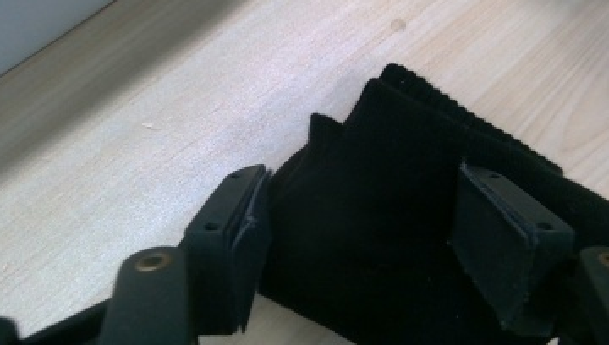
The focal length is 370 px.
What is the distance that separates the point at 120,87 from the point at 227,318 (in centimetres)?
9.6

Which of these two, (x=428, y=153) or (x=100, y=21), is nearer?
(x=428, y=153)

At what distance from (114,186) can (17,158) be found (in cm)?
3.2

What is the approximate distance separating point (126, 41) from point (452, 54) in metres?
0.122

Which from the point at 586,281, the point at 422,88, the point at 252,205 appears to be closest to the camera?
the point at 586,281

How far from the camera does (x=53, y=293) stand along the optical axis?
11.9 cm

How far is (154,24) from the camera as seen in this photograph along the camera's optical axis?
0.133 meters

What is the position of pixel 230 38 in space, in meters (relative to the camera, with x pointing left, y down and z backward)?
(0.027, -0.049, -0.135)

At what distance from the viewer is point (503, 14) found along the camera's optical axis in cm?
14.6

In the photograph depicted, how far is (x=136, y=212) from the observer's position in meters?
0.124

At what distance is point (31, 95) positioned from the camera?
0.415 feet

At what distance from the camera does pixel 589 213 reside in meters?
0.089

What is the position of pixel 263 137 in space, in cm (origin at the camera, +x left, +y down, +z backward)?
(1.4, -1.2, -13.1)

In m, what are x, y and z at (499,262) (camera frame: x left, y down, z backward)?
(-0.041, 0.019, -0.074)

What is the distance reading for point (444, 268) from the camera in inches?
3.63

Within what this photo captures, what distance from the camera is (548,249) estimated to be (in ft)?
0.212

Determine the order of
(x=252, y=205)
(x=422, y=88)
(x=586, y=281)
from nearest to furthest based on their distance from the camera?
(x=586, y=281)
(x=252, y=205)
(x=422, y=88)

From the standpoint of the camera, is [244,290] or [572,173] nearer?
[244,290]

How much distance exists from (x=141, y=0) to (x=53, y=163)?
6.4cm

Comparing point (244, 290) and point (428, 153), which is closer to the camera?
point (244, 290)

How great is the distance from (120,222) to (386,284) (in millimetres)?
88

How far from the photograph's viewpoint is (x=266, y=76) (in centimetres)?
13.4

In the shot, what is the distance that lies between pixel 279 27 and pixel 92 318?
11.1cm
